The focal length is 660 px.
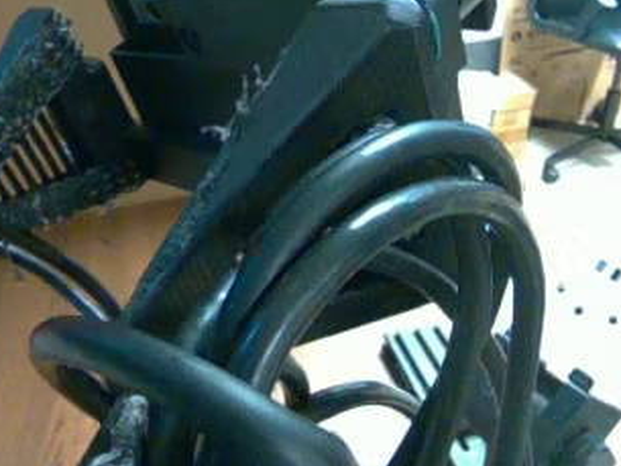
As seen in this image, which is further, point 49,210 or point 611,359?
point 611,359

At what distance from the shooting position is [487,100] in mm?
2272

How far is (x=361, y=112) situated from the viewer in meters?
0.12

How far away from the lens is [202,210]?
0.375 ft

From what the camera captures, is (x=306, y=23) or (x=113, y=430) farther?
(x=306, y=23)

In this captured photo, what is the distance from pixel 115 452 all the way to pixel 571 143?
9.220 ft

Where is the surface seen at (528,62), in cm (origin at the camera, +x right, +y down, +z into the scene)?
(78.2, -62.9, 254.7)

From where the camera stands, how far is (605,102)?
102.96 inches

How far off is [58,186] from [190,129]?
0.152 ft

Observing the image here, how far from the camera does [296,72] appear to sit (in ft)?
0.40

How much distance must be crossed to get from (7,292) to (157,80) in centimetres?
67.0

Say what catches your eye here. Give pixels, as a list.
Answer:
- cables (440,182)

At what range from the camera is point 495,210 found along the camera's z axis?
11.5 cm

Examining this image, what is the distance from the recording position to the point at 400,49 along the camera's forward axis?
0.395ft

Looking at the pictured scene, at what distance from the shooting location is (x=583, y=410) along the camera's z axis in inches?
17.25

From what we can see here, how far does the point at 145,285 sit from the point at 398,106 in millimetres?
57

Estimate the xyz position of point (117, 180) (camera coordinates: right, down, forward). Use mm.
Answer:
(-66, -18, 217)

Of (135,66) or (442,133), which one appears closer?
(442,133)
